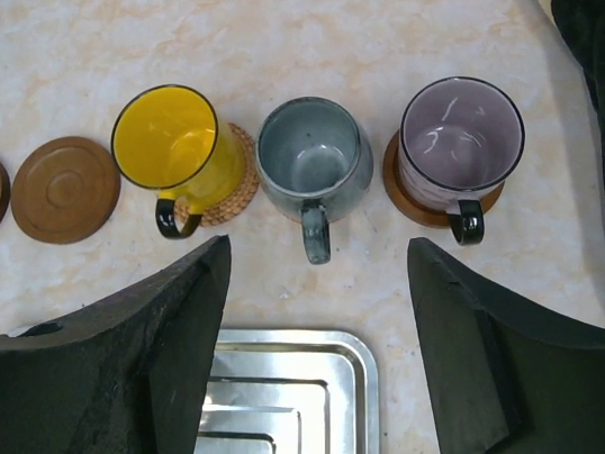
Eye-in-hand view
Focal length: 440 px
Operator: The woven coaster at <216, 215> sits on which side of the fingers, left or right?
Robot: Left
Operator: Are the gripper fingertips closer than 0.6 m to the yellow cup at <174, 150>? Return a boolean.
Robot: True
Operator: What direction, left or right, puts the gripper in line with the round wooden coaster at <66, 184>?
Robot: Left
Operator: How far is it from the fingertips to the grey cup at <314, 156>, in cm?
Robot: Approx. 26 cm
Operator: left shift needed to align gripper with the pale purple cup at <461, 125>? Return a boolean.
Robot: False
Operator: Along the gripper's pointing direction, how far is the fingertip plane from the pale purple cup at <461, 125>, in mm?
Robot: Approx. 206 mm
